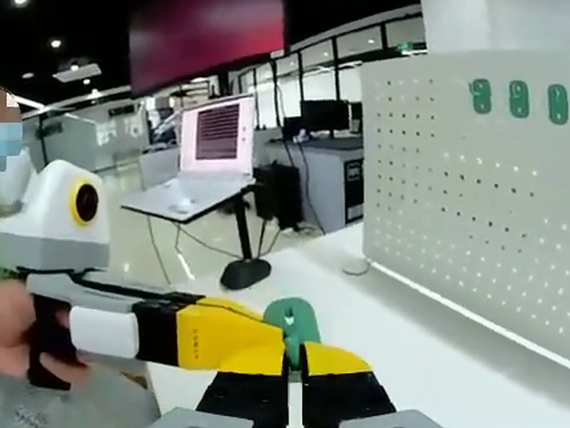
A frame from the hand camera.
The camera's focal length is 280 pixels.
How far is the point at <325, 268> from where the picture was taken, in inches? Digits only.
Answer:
20.9
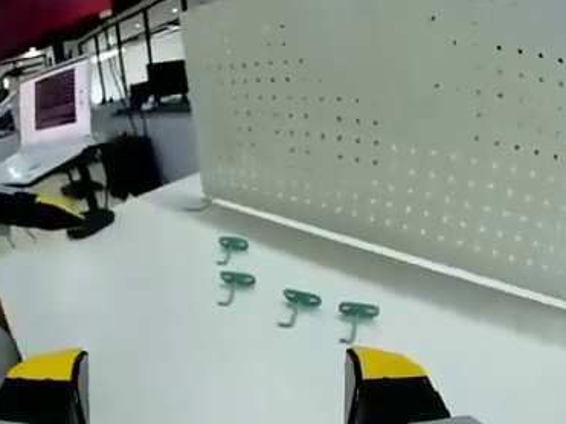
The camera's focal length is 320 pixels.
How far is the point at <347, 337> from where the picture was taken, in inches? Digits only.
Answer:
12.0
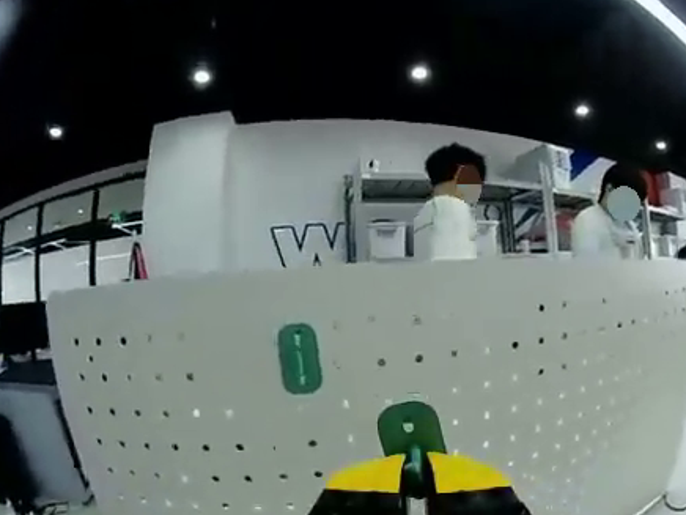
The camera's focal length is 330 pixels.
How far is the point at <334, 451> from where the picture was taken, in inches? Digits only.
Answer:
7.8
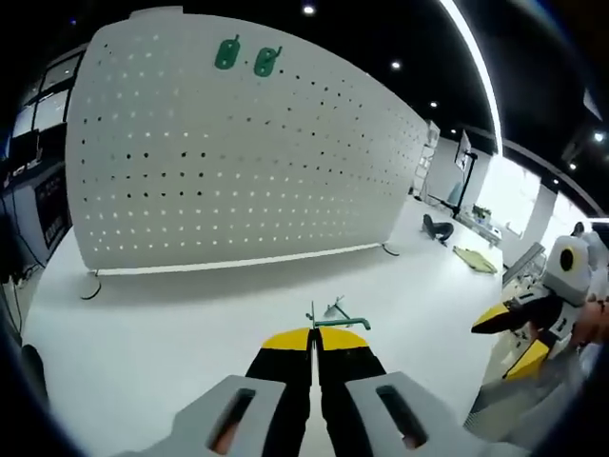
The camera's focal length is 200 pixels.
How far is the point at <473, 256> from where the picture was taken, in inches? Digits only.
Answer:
27.2
